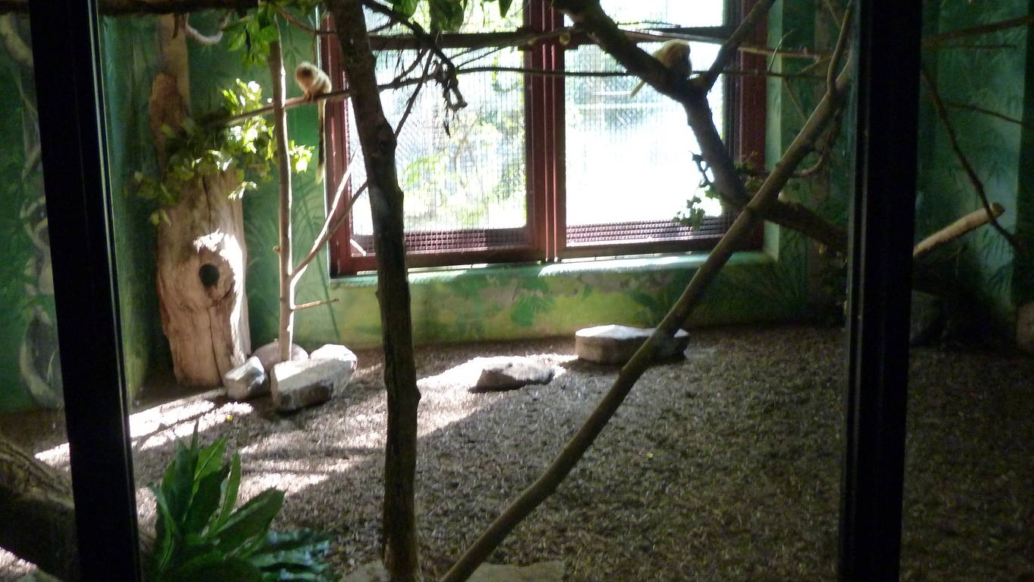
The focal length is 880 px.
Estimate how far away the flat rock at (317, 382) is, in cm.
389.9
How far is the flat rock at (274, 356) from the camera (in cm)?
423.0
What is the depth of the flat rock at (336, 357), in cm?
417.1
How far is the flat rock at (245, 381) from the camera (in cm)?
396.4
